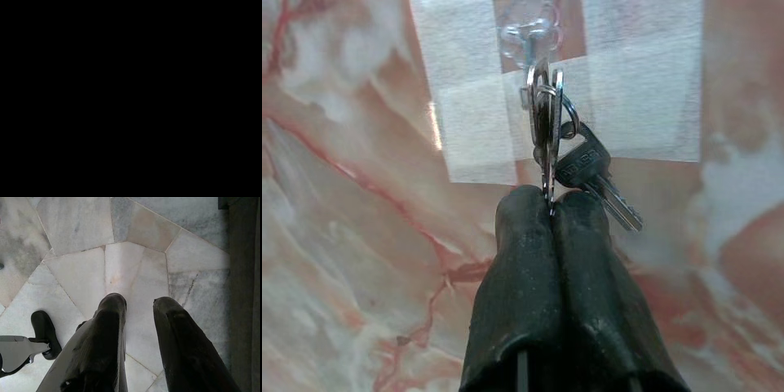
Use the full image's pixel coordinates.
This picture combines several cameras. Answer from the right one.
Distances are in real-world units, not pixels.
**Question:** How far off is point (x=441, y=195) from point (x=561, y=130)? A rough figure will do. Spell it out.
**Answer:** Three inches

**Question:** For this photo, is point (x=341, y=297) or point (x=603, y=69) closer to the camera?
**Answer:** Point (x=603, y=69)

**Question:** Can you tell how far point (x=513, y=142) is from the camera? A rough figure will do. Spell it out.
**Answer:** Five inches

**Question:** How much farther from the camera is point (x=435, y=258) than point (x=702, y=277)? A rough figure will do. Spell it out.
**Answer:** Two inches

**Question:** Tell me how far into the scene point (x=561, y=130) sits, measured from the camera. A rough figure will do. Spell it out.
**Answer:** Four inches

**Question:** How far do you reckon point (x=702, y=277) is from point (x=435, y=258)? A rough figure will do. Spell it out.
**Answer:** Five inches

